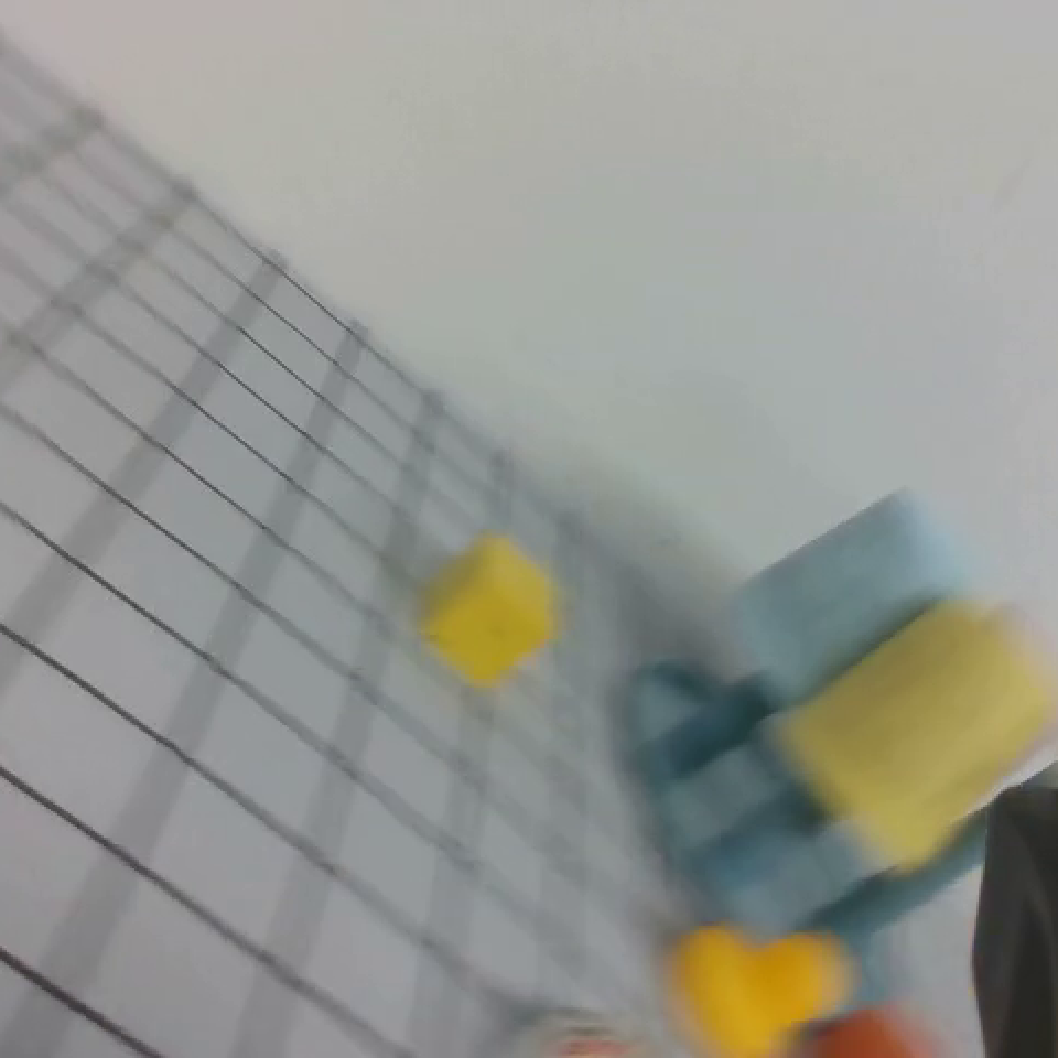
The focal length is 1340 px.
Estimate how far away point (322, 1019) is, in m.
0.33
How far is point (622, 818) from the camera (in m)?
0.53
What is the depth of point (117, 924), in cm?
29.4
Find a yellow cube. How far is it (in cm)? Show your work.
Position in the image: (488, 607)
Edges: (443, 657), (535, 565)
Apparent size = sqrt((535 - 443)^2 + (657 - 565)^2) = 130 px
Physical size ≈ 4.9 cm
Depth = focal length * physical size / apparent size = 1340 * 4.9 / 130 = 50.5 cm
